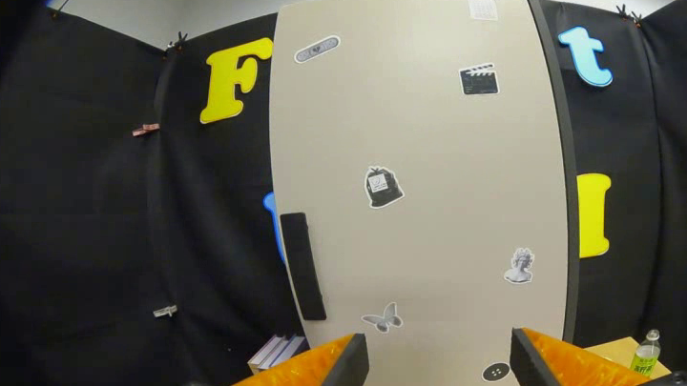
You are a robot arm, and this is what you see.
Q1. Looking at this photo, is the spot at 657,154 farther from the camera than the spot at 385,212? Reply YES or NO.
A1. YES.

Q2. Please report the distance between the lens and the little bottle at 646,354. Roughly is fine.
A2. Around 34 centimetres.

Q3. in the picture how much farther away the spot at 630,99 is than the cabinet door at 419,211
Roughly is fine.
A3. Around 33 centimetres.

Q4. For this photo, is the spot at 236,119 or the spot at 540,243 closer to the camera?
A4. The spot at 540,243.

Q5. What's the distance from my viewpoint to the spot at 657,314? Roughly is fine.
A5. Around 62 centimetres.

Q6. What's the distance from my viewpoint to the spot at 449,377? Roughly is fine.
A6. Around 34 centimetres.

